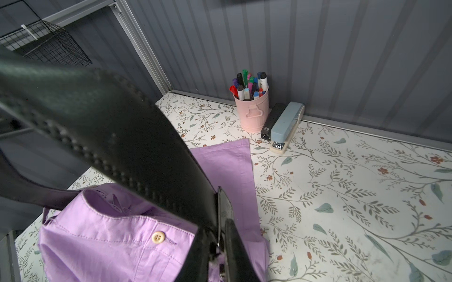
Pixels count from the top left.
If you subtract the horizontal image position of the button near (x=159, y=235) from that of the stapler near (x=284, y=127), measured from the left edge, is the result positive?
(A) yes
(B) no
A
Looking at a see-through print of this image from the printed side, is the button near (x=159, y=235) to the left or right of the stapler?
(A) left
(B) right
A
